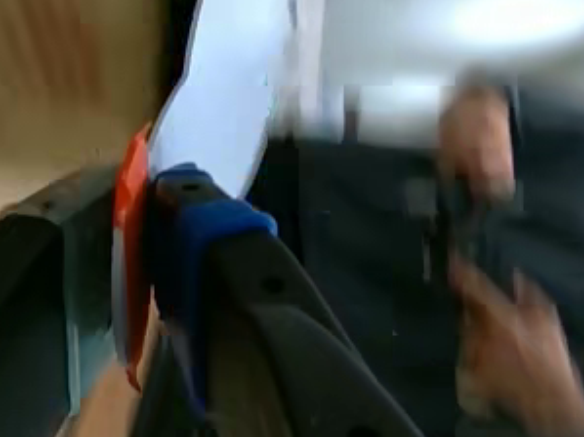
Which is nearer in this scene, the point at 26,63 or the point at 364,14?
the point at 26,63

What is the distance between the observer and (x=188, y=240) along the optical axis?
91mm

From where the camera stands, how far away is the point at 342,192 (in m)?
1.170

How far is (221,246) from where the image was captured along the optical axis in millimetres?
88

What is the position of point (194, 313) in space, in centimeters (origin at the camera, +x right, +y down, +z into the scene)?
(-1.2, 1.1, 9.3)

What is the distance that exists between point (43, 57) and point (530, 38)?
8.853 feet

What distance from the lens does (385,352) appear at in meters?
1.131

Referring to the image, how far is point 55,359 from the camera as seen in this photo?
3.60 inches

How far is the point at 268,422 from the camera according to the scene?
71 mm

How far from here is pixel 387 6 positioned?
265.7cm

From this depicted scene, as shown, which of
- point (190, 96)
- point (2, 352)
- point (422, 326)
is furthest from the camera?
point (422, 326)

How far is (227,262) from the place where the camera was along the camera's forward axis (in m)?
0.085

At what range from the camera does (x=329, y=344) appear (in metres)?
0.073

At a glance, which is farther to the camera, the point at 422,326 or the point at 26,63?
the point at 422,326

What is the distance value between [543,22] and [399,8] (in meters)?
0.482

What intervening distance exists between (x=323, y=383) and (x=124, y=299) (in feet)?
0.138

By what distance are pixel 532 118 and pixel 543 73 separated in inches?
67.54

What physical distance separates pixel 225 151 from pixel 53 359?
2.86 inches

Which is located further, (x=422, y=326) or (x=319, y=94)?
(x=319, y=94)

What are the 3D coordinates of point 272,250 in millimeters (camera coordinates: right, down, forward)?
(-2, 4, 88)

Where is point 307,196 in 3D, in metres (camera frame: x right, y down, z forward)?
(0.021, -0.035, 1.174)

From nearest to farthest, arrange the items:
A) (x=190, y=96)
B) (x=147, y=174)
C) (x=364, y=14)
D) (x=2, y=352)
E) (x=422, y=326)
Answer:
(x=2, y=352) < (x=147, y=174) < (x=190, y=96) < (x=422, y=326) < (x=364, y=14)

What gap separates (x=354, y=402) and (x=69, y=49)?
0.103m
